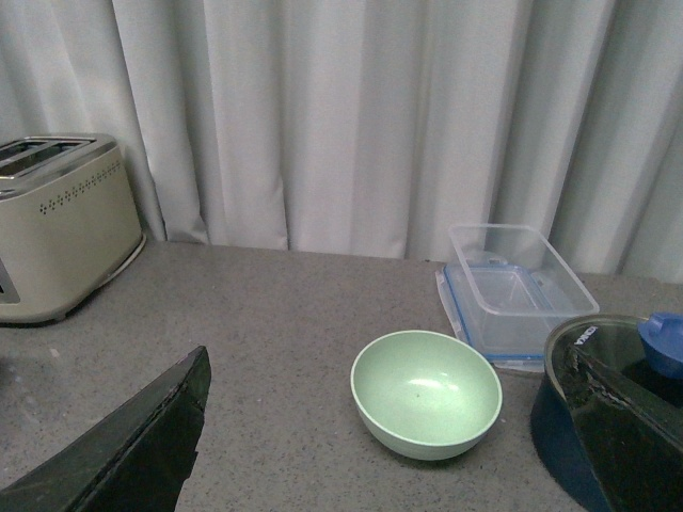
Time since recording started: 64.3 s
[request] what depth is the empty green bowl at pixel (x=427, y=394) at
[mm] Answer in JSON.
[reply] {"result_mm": 432}
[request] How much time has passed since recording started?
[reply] 64.3 seconds have passed since recording started.
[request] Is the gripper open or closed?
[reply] The gripper is open.
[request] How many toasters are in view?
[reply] There is one toaster in view.
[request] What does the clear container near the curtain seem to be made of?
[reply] Clear plastic
